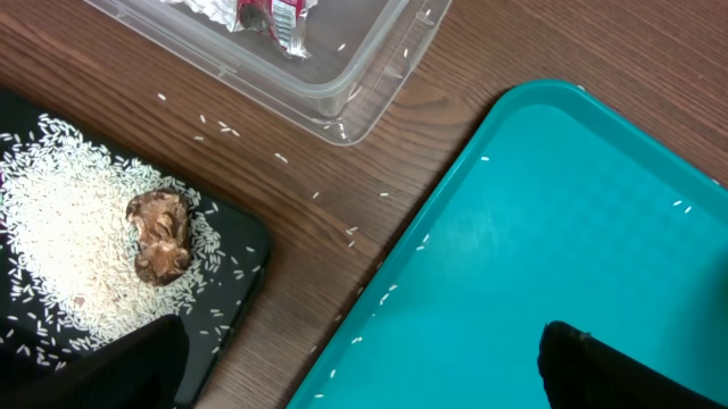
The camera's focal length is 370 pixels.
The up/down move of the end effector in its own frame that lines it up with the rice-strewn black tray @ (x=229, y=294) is 10.6 cm down.
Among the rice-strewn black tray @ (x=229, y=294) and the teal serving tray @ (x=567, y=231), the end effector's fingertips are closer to the rice-strewn black tray.
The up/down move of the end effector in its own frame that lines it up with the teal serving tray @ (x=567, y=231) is 6.9 cm down.
